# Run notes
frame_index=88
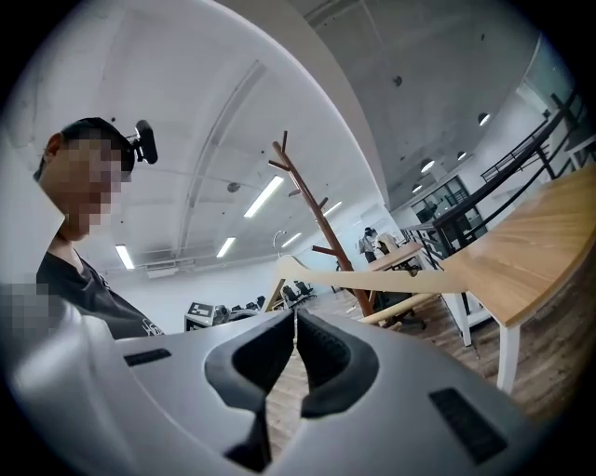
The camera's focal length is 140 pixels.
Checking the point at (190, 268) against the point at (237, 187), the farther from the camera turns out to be the point at (190, 268).
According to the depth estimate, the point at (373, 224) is 4.8 m from the camera.
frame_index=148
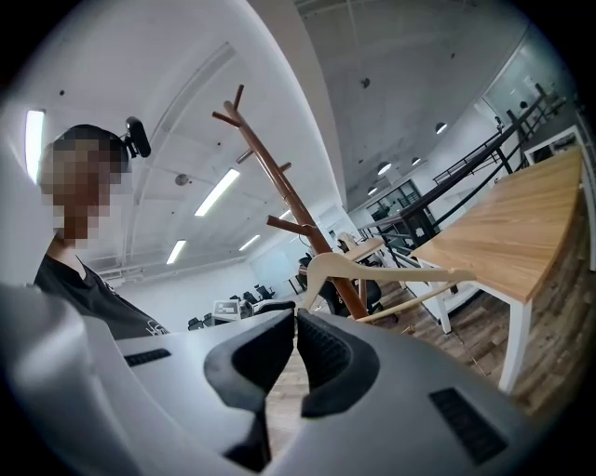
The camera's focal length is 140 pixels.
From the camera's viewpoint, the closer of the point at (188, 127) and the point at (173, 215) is the point at (188, 127).
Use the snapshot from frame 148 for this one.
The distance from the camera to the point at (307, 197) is 5.3 m.
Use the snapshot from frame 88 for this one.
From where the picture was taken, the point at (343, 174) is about 4.3 m away.
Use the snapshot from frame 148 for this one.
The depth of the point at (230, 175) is 2.0 m.
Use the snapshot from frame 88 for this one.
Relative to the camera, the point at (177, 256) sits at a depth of 3.4 m.
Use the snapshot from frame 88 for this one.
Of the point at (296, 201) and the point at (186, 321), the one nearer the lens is the point at (186, 321).
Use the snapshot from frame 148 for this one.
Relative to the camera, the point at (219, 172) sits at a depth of 2.7 m.
